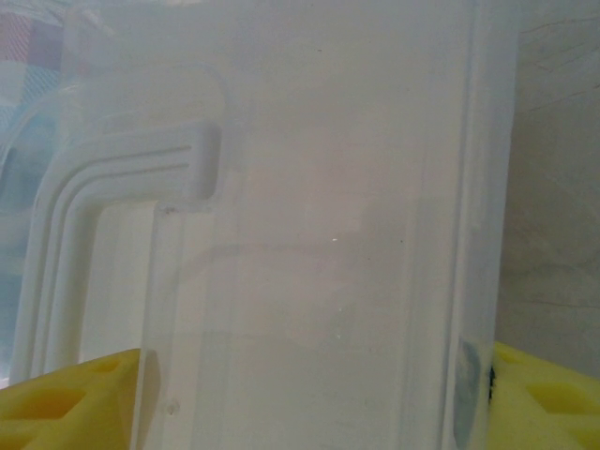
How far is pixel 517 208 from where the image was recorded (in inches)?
5.65

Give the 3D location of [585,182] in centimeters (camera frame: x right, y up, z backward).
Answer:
(9.8, 1.5, -12.4)

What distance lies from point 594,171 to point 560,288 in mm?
41

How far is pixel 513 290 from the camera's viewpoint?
140 millimetres

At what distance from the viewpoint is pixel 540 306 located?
5.18 inches

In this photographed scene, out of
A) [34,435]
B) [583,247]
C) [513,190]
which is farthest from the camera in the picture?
[513,190]

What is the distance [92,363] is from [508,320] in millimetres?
141

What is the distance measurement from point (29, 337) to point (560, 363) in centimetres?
18.5

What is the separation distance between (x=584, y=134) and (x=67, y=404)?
167 millimetres

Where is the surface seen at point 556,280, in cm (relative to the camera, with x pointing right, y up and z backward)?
(9.2, -1.9, -12.8)

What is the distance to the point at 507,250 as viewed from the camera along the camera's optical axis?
0.144m

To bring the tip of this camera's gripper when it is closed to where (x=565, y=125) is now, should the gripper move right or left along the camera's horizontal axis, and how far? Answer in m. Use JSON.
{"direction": "right", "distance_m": 0.096}

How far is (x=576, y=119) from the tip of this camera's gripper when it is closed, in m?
0.127

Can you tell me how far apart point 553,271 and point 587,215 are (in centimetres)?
2.2

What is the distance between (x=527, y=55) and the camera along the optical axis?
0.481 feet

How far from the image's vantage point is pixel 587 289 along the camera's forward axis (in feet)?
0.394

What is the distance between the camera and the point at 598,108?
12.3cm

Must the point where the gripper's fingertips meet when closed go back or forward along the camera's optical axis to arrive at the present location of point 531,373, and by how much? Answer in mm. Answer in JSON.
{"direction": "back", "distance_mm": 20}

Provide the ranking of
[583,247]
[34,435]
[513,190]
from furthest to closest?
[513,190] → [583,247] → [34,435]

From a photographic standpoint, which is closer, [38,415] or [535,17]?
[38,415]

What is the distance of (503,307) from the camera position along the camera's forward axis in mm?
143

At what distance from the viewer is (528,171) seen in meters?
0.141

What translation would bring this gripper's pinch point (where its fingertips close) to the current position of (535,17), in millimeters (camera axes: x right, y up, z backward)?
(94, 118, -53)

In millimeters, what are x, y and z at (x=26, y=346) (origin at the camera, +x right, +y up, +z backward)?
(-95, -42, -129)

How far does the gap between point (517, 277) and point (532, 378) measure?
80 mm

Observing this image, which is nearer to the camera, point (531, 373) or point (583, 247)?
point (531, 373)
